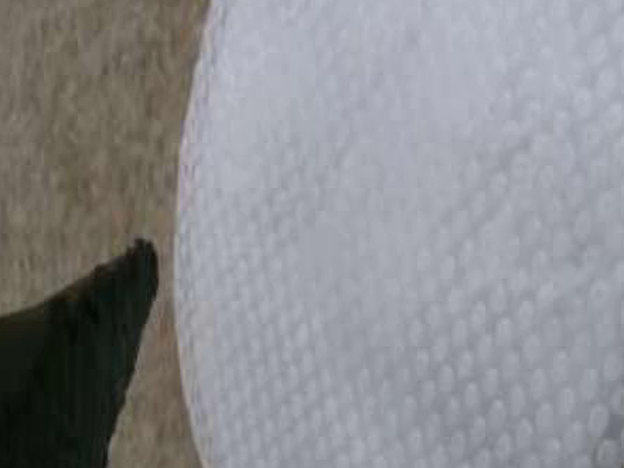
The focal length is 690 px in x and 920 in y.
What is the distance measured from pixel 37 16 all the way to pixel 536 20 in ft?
0.467

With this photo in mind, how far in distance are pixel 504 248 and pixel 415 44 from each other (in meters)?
0.035

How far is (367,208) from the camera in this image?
0.444 feet

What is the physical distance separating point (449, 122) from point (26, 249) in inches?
4.99

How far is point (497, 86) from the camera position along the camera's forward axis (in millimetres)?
121

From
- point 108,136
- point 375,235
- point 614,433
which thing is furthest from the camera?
point 108,136

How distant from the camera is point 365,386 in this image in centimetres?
13.4

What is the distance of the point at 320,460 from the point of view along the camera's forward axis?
0.140 metres

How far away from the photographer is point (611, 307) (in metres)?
0.106

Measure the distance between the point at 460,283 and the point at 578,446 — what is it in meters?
0.029

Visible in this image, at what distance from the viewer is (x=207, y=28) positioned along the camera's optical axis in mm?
165

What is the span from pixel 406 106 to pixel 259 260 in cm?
4.2

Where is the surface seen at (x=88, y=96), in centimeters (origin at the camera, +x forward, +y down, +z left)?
(18.8, -2.7, 5.7)

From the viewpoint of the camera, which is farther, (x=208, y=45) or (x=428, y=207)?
(x=208, y=45)

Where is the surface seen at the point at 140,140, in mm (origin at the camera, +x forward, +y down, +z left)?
(177, -17, 42)

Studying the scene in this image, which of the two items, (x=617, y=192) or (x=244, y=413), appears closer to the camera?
(x=617, y=192)

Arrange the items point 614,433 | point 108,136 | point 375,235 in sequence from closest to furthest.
1. point 614,433
2. point 375,235
3. point 108,136

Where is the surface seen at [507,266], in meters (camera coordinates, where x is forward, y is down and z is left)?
(0.117, 0.004, -0.034)

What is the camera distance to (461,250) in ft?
0.401

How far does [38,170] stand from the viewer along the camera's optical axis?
19.6 centimetres

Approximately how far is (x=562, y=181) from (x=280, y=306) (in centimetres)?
6.3

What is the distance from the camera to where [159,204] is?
17.3 cm
